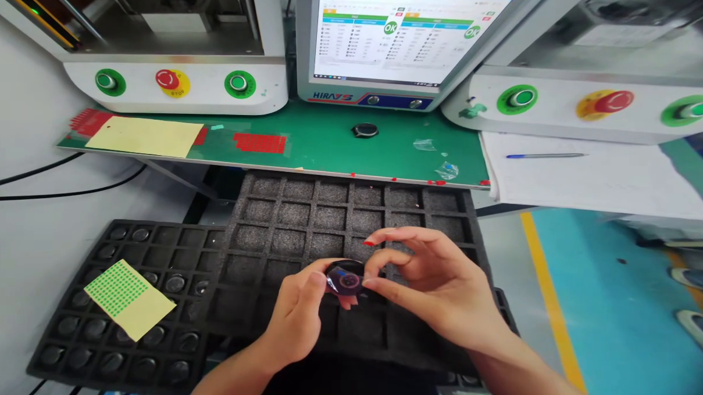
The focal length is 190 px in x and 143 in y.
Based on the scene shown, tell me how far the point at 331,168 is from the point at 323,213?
0.115 metres

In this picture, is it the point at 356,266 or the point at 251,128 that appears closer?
the point at 356,266

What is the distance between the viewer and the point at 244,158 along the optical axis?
30.9cm

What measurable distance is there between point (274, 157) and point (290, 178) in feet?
0.206

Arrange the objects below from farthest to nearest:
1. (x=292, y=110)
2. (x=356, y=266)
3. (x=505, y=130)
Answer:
1. (x=505, y=130)
2. (x=292, y=110)
3. (x=356, y=266)

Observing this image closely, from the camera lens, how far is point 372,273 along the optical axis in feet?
0.567

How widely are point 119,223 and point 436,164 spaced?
0.790 m

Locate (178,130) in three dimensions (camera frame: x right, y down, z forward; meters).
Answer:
(-0.338, -0.180, 0.294)

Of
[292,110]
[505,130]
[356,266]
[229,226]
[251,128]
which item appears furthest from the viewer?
[505,130]

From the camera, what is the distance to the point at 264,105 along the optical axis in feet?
1.076

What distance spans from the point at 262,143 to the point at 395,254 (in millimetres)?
329

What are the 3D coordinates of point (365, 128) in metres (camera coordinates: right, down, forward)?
(0.023, -0.177, 0.380)

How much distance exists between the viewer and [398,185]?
0.406m

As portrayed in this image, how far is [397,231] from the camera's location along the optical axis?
0.169m

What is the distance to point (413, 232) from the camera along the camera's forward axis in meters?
0.169

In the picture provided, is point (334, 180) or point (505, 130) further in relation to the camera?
point (505, 130)

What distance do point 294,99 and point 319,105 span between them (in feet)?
0.205

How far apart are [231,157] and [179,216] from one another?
0.681 metres

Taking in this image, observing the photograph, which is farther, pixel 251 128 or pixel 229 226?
pixel 251 128

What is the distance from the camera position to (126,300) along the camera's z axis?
29.8cm

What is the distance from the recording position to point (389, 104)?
401 mm

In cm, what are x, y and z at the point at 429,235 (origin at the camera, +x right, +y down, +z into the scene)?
(5.7, 3.9, 16.9)

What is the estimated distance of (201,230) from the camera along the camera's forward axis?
15.73 inches
